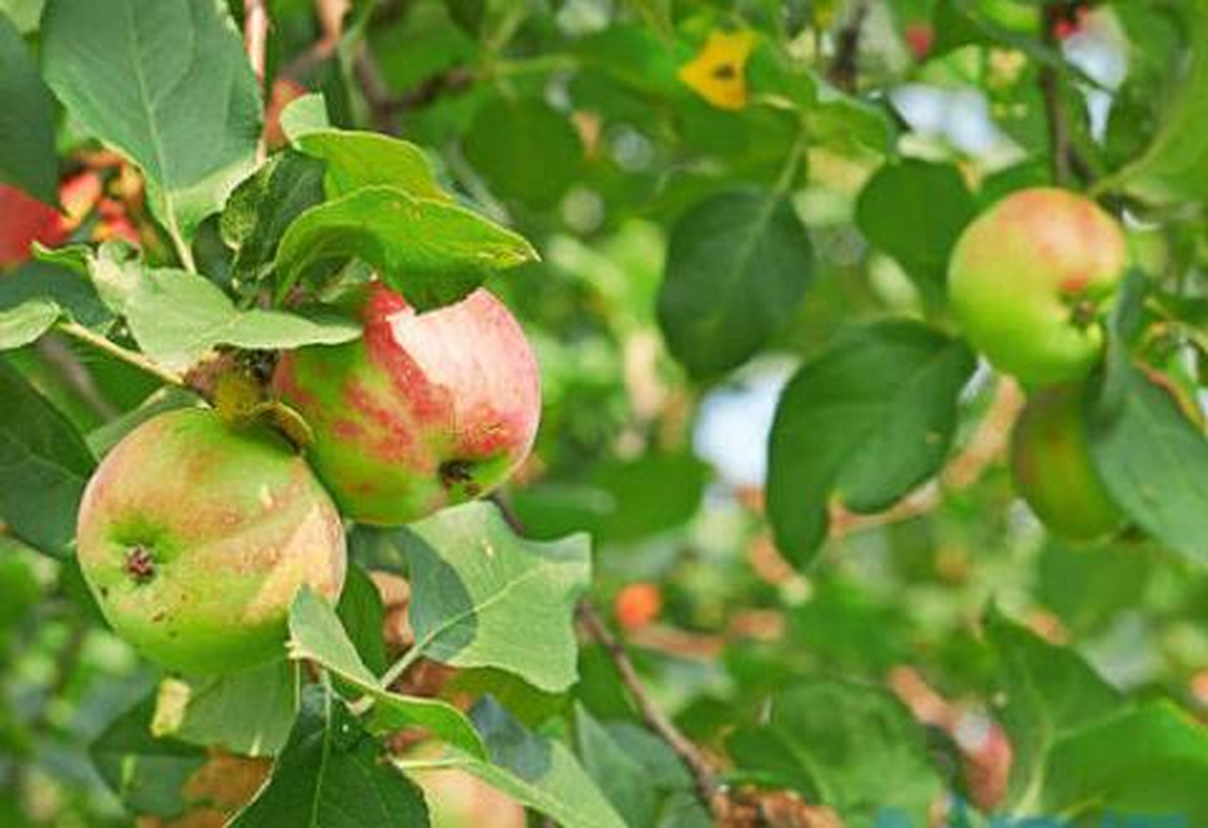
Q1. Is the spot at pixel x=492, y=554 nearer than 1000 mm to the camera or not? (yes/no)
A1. yes

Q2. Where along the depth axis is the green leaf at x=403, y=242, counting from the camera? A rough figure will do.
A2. roughly 754 mm

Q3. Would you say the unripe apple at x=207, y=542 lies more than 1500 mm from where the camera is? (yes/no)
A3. no

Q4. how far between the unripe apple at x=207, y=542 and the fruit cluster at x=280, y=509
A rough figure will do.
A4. roughly 19 mm

